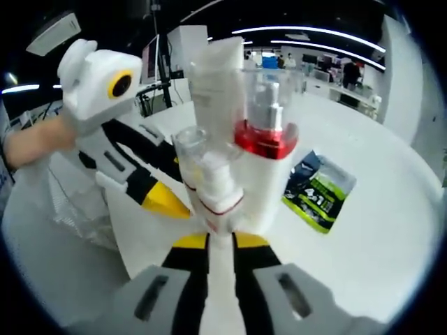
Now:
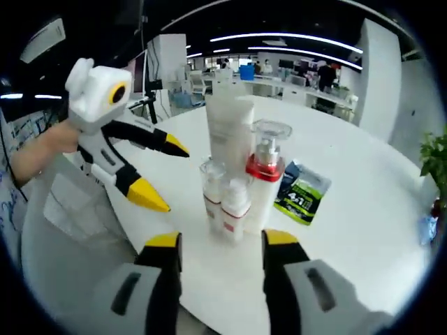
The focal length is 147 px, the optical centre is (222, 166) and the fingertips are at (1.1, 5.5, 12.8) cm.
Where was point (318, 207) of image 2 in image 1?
[340, 211]
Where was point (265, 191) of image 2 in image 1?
[267, 175]
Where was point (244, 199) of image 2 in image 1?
[230, 186]
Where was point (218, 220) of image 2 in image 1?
[202, 216]
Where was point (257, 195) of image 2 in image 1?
[254, 181]
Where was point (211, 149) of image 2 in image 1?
[195, 116]
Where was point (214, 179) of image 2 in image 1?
[185, 152]
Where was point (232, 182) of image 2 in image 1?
[206, 156]
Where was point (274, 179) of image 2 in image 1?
[280, 155]
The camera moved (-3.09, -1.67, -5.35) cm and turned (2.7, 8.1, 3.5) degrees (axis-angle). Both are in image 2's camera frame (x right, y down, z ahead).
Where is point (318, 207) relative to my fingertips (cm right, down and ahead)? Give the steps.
Same point in image 1: (340, 211)
Lens distortion: too large to triangulate
Depth ≈ 23.3 cm
Right of the camera ≈ 18.8 cm
Down from the camera ≈ 8.0 cm
From the fingertips = (right, down, depth) - fingertips = (18.8, 8.0, 23.3) - (1.1, 5.5, 12.8) = (17.7, 2.5, 10.5) cm
Between the fingers? no
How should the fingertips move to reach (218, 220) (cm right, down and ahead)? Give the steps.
Same point in image 1: (202, 216)
Lens distortion: small
Corrected for the turn = (202, 216) rotated by (-2.7, -8.1, -3.5) degrees = (183, 227)
Parallax in x = 183 - 218 = -35 px
Pixels from centre = 183 - 222 = -39 px
Depth = (focal length · move right - pixels from centre · move ahead) / parallax = (147 · (-3.09) - (-39) · (-5.35)) / (-35) = (-454.23 - 208.65) / (-35) = -662.88 / (-35) = 18.9 cm
Right of the camera ≈ -0.5 cm
Down from the camera ≈ 7.3 cm
From the fingertips = (right, down, depth) - fingertips = (-0.5, 7.3, 18.9) - (1.1, 5.5, 12.8) = (-1.6, 1.8, 6.1) cm
Between the fingers? no
